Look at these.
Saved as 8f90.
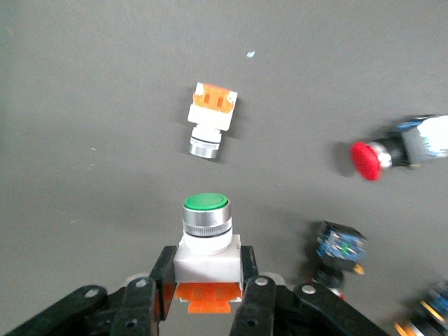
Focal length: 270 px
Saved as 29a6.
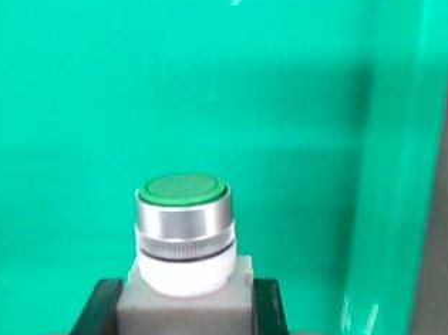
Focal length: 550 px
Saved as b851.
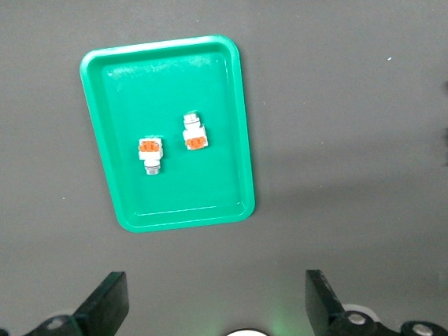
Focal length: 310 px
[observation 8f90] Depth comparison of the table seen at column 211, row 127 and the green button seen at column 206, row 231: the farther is the table.
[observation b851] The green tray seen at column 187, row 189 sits 0.60m from the camera.
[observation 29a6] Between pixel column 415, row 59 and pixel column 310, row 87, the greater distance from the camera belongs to pixel column 310, row 87.
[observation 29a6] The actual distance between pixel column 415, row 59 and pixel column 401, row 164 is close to 0.05m.
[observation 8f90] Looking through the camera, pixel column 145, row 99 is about 0.27m away.
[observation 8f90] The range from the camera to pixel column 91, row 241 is 0.30m.
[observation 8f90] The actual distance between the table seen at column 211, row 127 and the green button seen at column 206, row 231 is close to 0.12m.
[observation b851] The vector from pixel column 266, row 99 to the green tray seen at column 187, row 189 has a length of 0.23m.
